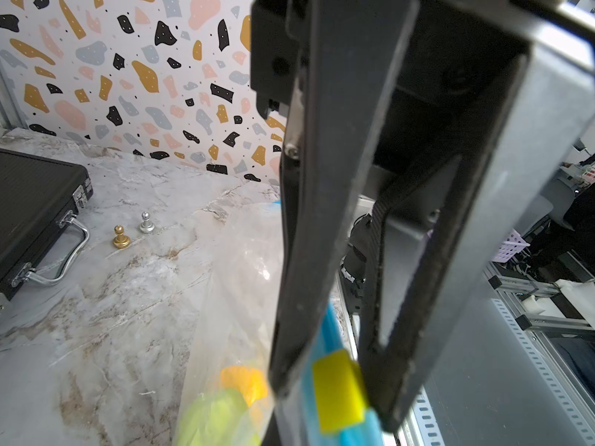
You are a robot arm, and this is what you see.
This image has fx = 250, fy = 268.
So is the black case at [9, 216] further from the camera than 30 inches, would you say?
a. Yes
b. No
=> b
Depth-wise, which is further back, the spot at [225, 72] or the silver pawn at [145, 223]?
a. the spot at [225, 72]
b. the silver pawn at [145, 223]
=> a
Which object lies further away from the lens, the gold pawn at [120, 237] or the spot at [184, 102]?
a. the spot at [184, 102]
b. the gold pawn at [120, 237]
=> a
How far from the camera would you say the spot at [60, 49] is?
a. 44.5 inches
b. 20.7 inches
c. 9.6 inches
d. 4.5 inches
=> b
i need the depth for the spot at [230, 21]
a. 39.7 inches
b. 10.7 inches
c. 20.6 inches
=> c
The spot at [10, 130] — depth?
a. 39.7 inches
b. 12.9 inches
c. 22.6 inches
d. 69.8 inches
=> c
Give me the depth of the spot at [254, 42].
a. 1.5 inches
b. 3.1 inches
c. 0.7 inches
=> b
